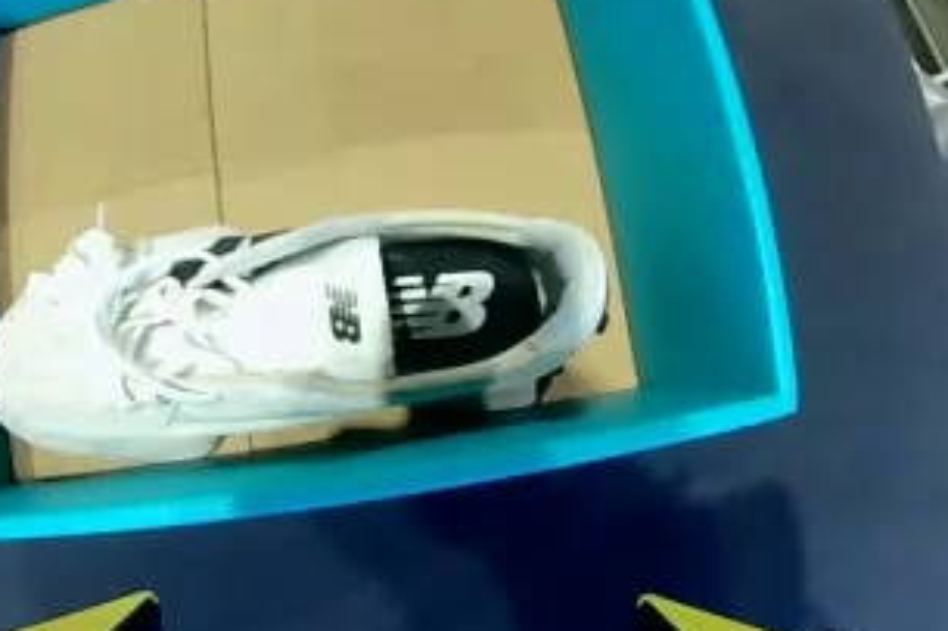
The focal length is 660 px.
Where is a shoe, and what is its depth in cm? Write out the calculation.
Location: (175, 343)
Edge pixels: (289, 230), (299, 423)
Size in the image = √((299 - 289)² + (423 - 230)²) = 193 px
Actual size ≈ 7.2 cm
Distance from the camera = focal length · actual size / size in the image = 660 · 7.2 / 193 = 24.6 cm
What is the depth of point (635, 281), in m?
0.326
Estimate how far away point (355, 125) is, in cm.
33.9
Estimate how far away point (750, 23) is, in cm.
35.8
